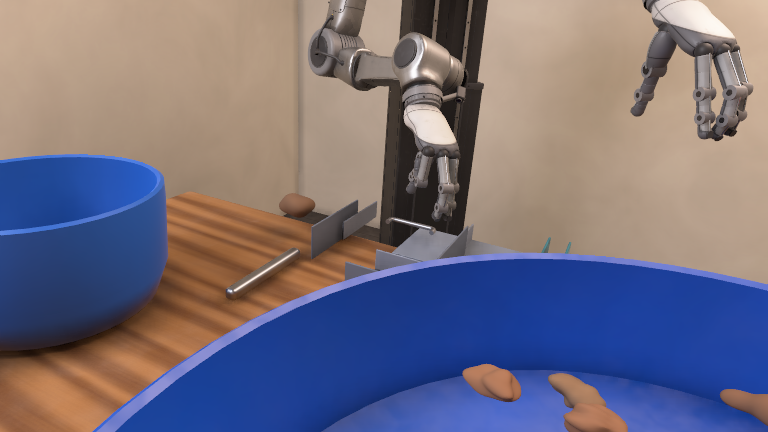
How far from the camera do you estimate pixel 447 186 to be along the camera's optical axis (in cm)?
74.7

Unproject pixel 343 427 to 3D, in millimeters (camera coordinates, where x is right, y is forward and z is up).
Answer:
(-36, 450, -188)

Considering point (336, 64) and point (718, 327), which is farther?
point (336, 64)

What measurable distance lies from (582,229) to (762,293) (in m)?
1.784

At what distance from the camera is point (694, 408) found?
1.652ft

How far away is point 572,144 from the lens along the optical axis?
6.872ft

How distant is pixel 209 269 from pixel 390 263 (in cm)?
26.0

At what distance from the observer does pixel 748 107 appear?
179.1 centimetres

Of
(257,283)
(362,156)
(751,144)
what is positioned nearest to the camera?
(257,283)

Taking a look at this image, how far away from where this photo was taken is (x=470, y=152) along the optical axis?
1425 mm

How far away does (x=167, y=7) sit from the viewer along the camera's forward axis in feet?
5.912

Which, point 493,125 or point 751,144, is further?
point 493,125

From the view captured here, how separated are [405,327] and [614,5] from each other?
1.846 metres

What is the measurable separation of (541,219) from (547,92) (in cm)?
55.4

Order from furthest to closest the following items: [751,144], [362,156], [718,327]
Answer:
1. [362,156]
2. [751,144]
3. [718,327]

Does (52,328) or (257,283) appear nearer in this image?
(52,328)

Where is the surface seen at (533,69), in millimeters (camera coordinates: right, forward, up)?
(612, 2069, 600)

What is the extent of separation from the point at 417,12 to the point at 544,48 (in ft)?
3.242

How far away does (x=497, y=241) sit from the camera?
7.820ft

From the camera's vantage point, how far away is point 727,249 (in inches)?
77.29

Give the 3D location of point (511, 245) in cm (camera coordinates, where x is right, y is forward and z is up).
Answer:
(59.5, 235.8, -13.8)

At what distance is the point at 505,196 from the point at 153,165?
4.841ft

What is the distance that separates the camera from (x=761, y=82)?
68.96 inches
